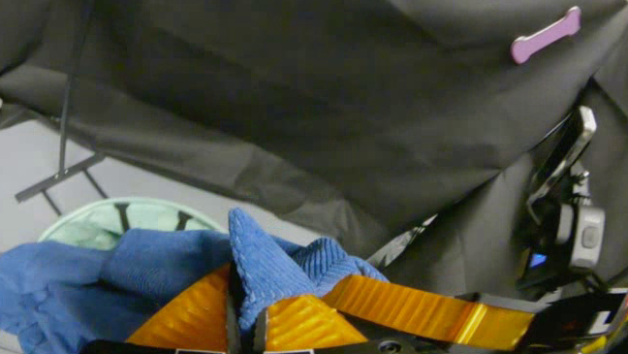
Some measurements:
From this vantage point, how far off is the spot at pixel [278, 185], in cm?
That's 98.1 centimeters.
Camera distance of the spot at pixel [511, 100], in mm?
I'd say 669 millimeters.
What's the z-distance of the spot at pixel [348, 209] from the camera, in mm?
I'd estimate 1113 millimeters.
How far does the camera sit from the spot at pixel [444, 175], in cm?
That's 90.2 centimeters.
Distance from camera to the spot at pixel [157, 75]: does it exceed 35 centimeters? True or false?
true
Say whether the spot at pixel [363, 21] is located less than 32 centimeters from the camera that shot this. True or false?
false
